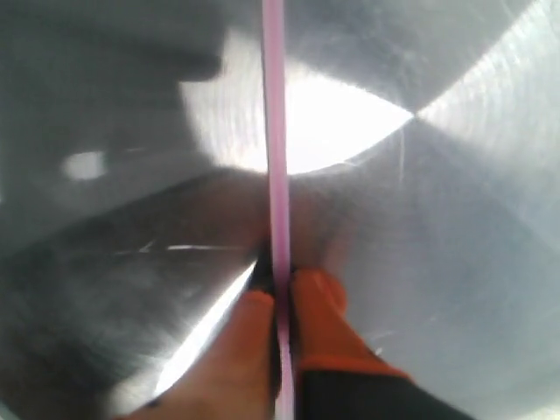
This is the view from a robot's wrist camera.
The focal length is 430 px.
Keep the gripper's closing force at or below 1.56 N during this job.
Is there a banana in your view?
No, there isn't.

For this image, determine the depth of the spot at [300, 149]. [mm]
~97 mm

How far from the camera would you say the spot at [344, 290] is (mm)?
~110 mm

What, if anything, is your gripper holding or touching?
The orange gripper fingers appear to be holding a thin pink stick.

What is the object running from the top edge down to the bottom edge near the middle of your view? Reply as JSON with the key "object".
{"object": "thin pink stick"}

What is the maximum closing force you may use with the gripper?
The maximum closing force is 1.56 N.

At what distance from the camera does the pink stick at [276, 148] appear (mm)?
~97 mm

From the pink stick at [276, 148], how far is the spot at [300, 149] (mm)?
~5 mm

